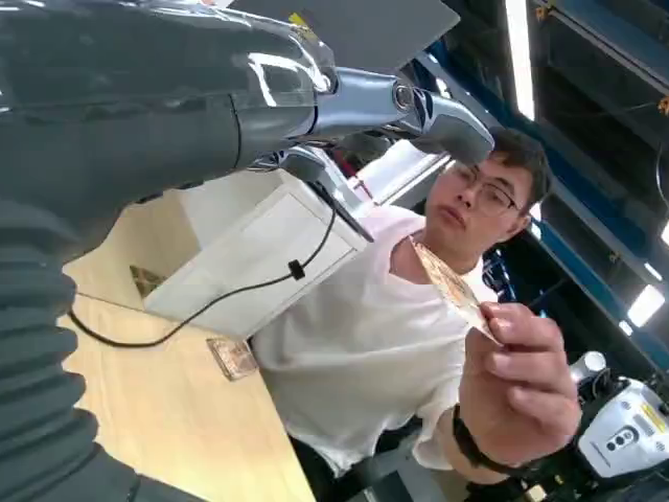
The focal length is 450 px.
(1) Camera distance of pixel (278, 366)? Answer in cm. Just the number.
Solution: 82.2
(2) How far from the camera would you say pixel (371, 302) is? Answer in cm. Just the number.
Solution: 78.5
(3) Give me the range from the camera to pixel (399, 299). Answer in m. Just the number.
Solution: 0.772
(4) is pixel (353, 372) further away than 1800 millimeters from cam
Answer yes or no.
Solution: No
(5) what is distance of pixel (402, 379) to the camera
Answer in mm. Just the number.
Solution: 764
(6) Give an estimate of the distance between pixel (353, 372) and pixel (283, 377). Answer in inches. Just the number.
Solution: 5.3
